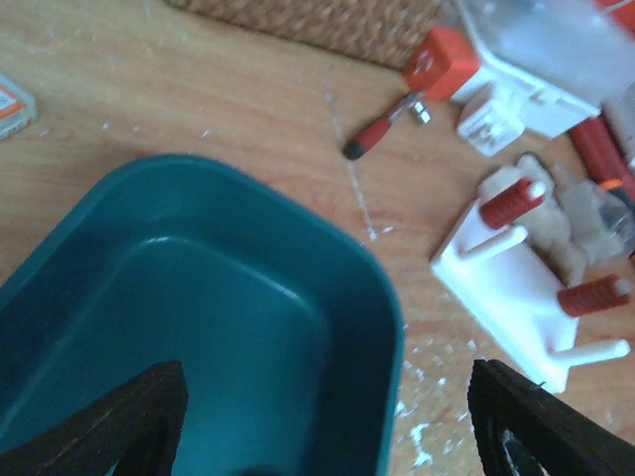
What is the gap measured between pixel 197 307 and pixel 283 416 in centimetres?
7.9

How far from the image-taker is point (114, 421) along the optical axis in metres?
0.066

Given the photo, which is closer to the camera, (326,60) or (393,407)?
(393,407)

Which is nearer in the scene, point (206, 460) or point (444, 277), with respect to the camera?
point (206, 460)

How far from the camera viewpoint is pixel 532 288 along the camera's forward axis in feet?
1.229

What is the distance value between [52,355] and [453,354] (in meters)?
0.265

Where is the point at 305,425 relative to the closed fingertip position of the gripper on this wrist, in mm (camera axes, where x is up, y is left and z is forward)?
(-71, 12, 125)

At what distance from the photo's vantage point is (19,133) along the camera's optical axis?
21.7 centimetres

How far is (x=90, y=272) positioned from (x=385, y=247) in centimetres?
21.2

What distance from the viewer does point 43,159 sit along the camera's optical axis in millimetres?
217

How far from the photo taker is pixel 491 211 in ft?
1.223

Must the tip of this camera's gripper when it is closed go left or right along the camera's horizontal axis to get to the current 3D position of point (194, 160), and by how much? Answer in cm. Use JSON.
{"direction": "left", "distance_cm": 6.3}

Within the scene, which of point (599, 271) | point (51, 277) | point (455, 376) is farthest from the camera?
point (599, 271)

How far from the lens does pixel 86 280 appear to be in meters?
0.190

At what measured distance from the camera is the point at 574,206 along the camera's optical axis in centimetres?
49.3

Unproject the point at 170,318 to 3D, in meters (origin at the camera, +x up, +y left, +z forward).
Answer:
(-0.041, 0.084, 0.211)

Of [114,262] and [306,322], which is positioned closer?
[114,262]

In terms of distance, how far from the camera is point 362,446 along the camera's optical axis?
0.181 m

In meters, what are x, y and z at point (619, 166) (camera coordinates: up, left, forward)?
(0.119, -0.458, 0.592)

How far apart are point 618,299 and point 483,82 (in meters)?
0.279

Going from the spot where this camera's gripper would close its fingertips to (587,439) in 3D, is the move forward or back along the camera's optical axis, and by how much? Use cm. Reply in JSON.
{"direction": "back", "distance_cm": 4.0}

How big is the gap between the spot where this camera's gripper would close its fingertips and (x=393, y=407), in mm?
104

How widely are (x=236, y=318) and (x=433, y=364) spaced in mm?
155

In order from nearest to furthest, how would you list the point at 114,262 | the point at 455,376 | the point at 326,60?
the point at 114,262 < the point at 455,376 < the point at 326,60

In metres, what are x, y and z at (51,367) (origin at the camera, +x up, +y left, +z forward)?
(-0.057, 0.125, 0.175)

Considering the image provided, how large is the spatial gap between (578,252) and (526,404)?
0.435 metres

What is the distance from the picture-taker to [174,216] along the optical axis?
0.215 meters
